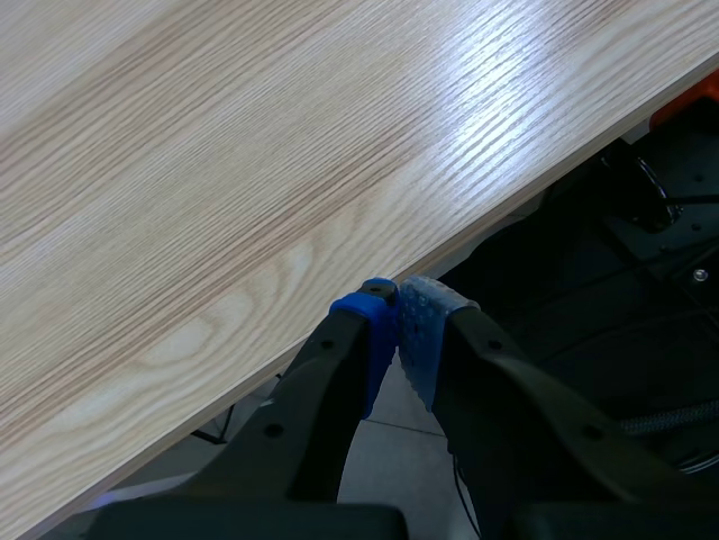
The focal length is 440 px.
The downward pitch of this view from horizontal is 67°.
